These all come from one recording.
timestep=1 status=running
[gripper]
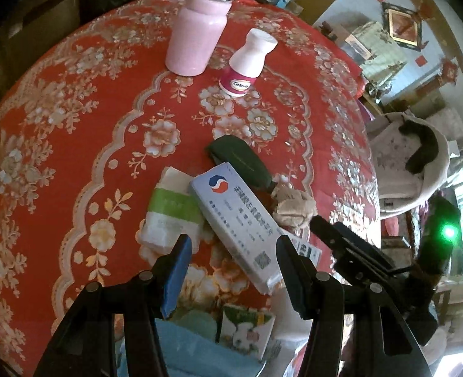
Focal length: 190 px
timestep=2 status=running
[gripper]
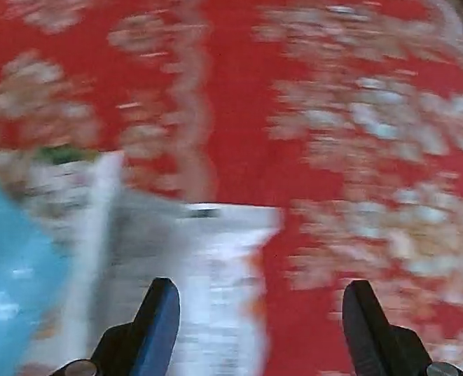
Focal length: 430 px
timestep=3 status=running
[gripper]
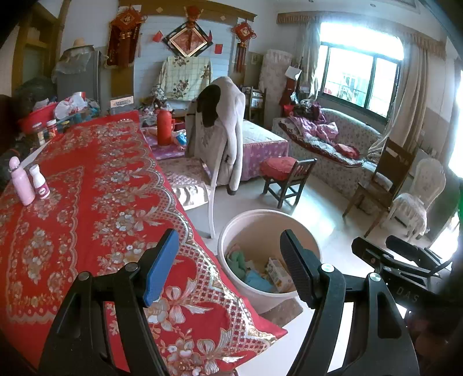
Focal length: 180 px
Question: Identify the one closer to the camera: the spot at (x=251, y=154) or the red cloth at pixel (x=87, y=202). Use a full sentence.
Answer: The nearer to the camera, of the spot at (x=251, y=154) and the red cloth at pixel (x=87, y=202), is the red cloth at pixel (x=87, y=202).

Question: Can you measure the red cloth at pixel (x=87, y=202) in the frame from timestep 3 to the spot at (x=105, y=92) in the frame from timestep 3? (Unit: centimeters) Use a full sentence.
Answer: The spot at (x=105, y=92) in the frame from timestep 3 lies at a distance from the red cloth at pixel (x=87, y=202) in the frame from timestep 3 of about 257.4 cm.

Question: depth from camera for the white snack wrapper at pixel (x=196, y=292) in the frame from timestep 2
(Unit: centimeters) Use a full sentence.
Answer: The camera is separated from the white snack wrapper at pixel (x=196, y=292) in the frame from timestep 2 by 19.6 cm.

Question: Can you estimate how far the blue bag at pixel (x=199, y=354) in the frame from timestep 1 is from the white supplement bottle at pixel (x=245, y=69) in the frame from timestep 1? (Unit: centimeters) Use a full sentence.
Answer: The vector from the white supplement bottle at pixel (x=245, y=69) in the frame from timestep 1 to the blue bag at pixel (x=199, y=354) in the frame from timestep 1 has a length of 30.0 cm.

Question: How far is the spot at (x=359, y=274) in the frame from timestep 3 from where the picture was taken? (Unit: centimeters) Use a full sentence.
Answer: Seen from the camera, the spot at (x=359, y=274) in the frame from timestep 3 lies at a depth of 101.1 cm.

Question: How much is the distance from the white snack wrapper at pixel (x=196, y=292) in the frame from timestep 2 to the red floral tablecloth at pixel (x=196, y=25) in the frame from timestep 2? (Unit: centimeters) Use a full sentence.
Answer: distance from the white snack wrapper at pixel (x=196, y=292) in the frame from timestep 2 to the red floral tablecloth at pixel (x=196, y=25) in the frame from timestep 2 is roughly 23.2 cm

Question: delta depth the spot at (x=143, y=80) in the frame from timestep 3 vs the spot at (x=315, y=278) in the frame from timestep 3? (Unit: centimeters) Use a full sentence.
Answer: The extra depth of the spot at (x=143, y=80) in the frame from timestep 3 over the spot at (x=315, y=278) in the frame from timestep 3 is 206.4 cm.

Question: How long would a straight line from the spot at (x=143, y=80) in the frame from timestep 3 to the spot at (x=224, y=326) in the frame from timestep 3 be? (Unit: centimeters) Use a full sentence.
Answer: A straight line from the spot at (x=143, y=80) in the frame from timestep 3 to the spot at (x=224, y=326) in the frame from timestep 3 would be 299.8 cm long.

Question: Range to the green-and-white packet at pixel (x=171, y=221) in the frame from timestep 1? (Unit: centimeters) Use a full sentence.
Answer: The z-distance from the camera to the green-and-white packet at pixel (x=171, y=221) in the frame from timestep 1 is 15.8 cm.

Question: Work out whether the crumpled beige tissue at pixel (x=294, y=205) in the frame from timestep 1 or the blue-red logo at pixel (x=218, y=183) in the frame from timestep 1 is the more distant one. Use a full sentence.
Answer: In terms of distance to the camera, between the crumpled beige tissue at pixel (x=294, y=205) in the frame from timestep 1 and the blue-red logo at pixel (x=218, y=183) in the frame from timestep 1 the larger belongs to the crumpled beige tissue.

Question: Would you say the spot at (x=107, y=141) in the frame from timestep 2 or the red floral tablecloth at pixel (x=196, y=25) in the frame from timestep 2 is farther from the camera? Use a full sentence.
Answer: Between the spot at (x=107, y=141) in the frame from timestep 2 and the red floral tablecloth at pixel (x=196, y=25) in the frame from timestep 2, the more distant from the lens is the red floral tablecloth at pixel (x=196, y=25) in the frame from timestep 2.

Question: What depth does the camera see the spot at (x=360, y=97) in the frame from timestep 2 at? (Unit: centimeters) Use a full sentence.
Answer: The spot at (x=360, y=97) in the frame from timestep 2 sits 30.2 cm from the camera.

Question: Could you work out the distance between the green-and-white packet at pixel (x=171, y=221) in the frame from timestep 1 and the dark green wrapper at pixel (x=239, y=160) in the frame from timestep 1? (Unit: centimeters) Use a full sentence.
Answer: The real-world distance between the green-and-white packet at pixel (x=171, y=221) in the frame from timestep 1 and the dark green wrapper at pixel (x=239, y=160) in the frame from timestep 1 is approximately 9.6 cm.

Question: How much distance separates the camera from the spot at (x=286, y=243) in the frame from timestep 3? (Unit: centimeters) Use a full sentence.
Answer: The spot at (x=286, y=243) in the frame from timestep 3 has a depth from the camera of 10.7 cm.

